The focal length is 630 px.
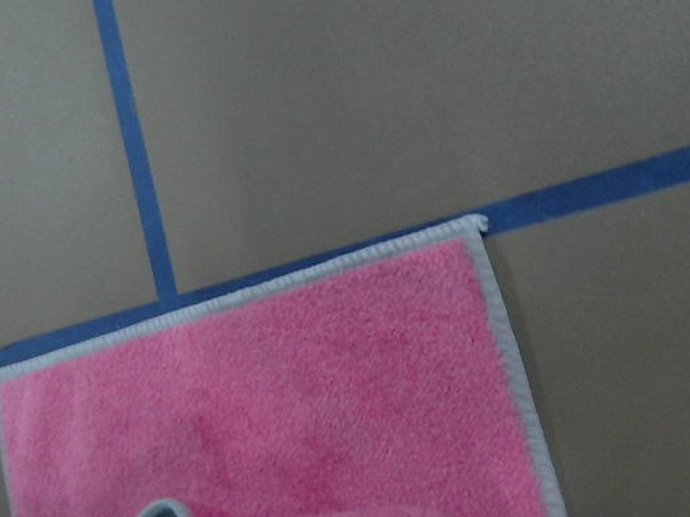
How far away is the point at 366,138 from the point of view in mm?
224

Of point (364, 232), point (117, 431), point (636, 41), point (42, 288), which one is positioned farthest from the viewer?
point (42, 288)

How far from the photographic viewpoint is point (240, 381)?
24.3 cm

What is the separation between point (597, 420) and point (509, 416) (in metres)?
0.027

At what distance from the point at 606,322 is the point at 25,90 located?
0.265 metres

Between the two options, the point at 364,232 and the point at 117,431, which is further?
the point at 117,431

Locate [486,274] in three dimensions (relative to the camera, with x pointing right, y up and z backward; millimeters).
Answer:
(47, -5, -206)

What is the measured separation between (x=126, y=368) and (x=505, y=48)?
0.634 ft

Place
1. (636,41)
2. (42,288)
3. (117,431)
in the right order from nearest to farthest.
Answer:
(636,41) < (117,431) < (42,288)

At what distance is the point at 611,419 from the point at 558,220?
0.064 metres

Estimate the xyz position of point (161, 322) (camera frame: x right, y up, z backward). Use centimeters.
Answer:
(-7.4, -2.6, -25.9)

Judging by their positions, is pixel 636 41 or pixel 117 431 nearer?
pixel 636 41

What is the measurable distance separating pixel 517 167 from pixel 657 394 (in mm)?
82

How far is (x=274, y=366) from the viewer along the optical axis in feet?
0.779

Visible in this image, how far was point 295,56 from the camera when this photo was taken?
235 mm

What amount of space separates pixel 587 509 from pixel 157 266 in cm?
18.3

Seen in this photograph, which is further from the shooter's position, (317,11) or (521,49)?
(317,11)

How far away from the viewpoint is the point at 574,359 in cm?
19.6

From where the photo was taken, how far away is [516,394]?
0.203m

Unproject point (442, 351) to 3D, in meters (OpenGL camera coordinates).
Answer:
(0.033, -0.031, -0.212)

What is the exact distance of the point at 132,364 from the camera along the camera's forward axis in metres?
0.263

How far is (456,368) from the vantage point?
210 millimetres

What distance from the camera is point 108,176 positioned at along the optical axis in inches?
10.67
